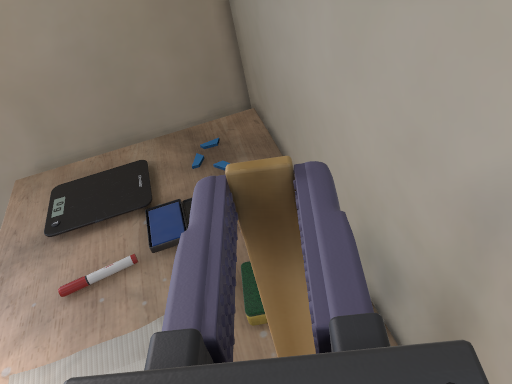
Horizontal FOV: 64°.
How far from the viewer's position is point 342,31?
406 mm

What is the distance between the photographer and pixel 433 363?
0.206 feet

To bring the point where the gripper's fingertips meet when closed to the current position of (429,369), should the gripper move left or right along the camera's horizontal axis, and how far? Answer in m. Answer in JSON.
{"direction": "right", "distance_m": 0.024}

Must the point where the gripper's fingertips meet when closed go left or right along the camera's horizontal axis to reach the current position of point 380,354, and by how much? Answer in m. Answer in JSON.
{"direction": "right", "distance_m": 0.017}

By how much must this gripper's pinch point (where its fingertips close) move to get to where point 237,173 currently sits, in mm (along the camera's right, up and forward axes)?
(-8, 4, -10)

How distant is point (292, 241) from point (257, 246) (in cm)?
1.2

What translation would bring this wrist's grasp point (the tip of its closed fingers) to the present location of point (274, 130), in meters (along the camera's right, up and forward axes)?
(0.038, 0.135, 0.780)

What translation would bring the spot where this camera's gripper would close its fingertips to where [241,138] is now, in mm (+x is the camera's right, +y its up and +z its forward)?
(-37, 125, 837)

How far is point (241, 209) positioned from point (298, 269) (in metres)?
0.04

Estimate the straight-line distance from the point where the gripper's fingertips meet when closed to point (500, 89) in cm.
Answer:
17.5

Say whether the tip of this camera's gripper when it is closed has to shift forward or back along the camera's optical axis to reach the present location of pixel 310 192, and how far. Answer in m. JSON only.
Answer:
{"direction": "back", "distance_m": 0.019}

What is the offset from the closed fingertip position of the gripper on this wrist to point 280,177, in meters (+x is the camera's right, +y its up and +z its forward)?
(0.005, 0.003, -0.009)

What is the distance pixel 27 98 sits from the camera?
3.137ft

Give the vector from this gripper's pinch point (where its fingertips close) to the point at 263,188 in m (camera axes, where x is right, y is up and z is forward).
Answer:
(0.000, 0.000, -0.007)

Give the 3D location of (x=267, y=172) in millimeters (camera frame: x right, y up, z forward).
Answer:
(3, 6, 120)

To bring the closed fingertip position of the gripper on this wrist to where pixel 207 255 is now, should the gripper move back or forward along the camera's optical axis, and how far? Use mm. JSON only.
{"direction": "back", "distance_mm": 29}

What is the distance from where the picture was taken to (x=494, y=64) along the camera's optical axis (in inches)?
8.96

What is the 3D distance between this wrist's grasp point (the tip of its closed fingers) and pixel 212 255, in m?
0.04

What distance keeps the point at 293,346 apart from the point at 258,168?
101mm

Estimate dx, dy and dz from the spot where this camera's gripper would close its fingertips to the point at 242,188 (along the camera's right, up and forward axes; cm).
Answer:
(-0.7, 0.0, -0.7)
